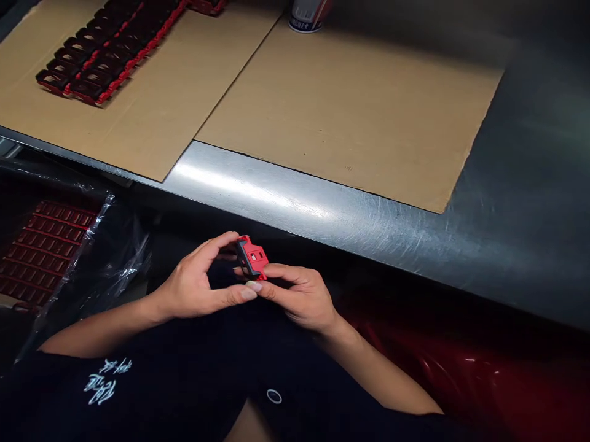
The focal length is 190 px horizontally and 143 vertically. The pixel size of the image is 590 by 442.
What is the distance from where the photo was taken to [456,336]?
863 mm

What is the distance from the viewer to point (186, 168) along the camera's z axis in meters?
0.270

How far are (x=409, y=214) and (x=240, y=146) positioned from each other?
29.9cm

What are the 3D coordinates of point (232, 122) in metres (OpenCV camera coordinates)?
(-0.095, -0.218, 0.304)

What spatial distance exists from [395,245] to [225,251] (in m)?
0.258

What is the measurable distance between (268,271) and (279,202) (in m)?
0.146

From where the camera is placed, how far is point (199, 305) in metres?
0.174

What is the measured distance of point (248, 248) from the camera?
213 millimetres

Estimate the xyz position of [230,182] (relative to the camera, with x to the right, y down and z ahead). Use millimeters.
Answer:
(-96, -81, 295)

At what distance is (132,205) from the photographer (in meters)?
0.383

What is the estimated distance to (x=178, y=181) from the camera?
265mm

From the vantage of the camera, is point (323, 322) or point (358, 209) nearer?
point (323, 322)

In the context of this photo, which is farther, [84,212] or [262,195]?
[84,212]

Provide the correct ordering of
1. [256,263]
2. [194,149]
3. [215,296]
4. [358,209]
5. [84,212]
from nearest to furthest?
[215,296] → [256,263] → [194,149] → [358,209] → [84,212]

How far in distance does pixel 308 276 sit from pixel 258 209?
138 millimetres

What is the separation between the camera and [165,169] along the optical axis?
0.255 meters

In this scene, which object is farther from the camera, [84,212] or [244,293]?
[84,212]

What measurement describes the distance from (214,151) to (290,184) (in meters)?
0.141

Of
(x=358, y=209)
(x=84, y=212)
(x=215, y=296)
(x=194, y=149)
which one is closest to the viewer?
(x=215, y=296)

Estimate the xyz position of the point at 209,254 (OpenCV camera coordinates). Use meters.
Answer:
(-0.090, 0.050, 0.201)

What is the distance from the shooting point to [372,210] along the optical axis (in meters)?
0.372

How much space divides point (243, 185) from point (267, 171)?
0.051 meters

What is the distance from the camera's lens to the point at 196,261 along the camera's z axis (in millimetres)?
193
